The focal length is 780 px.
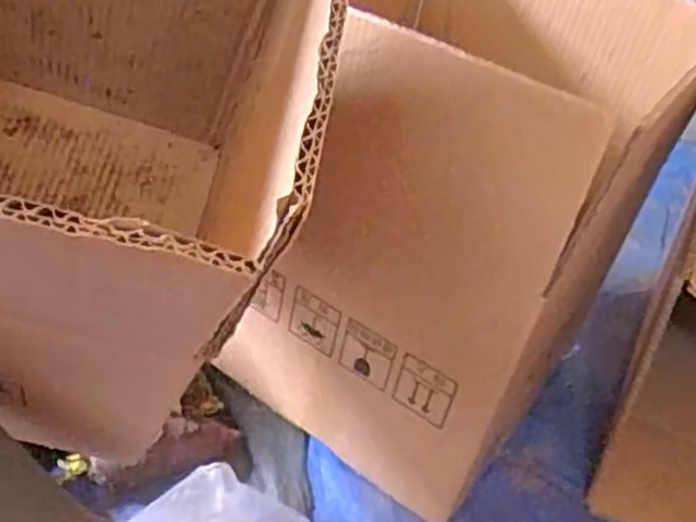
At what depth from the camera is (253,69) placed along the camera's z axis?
0.654m

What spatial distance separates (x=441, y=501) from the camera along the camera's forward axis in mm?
785

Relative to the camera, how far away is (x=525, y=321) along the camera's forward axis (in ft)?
2.058

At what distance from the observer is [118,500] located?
771mm

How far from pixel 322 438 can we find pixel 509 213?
35.7 centimetres

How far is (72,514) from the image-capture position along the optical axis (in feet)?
1.704

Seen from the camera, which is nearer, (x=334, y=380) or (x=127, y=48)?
(x=127, y=48)

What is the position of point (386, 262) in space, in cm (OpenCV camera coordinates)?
(3.4, 0.1, 70.4)

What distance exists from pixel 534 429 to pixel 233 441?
34.3 centimetres

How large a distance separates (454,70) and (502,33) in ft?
1.063

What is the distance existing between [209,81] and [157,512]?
0.381m

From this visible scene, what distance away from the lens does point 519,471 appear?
0.875 meters

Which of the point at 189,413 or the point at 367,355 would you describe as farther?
the point at 189,413

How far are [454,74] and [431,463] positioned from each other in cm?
37.8

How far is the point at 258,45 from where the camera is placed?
626mm

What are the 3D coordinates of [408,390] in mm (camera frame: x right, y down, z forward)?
(55, 118, 734)

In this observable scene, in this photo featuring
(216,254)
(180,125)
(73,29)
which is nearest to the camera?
(216,254)

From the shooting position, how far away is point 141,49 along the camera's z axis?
64.2cm

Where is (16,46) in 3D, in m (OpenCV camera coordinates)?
(-0.289, -0.187, 0.655)

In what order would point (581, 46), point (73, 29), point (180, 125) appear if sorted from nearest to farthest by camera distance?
point (73, 29) → point (180, 125) → point (581, 46)

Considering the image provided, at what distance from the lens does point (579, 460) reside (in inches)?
35.26

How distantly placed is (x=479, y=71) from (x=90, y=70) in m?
0.343
